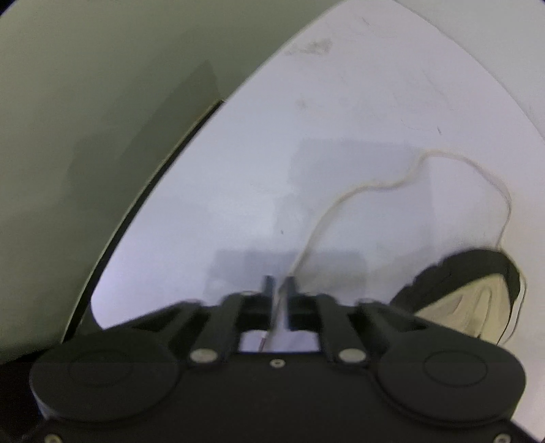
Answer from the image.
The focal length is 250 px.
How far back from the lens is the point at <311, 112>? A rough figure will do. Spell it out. eighteen centimetres
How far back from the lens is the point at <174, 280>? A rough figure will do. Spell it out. sixteen centimetres
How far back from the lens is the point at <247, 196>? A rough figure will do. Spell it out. seventeen centimetres
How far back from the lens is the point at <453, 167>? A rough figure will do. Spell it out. seventeen centimetres
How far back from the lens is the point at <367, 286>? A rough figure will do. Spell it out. sixteen centimetres
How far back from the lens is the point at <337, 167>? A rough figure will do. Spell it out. seventeen centimetres
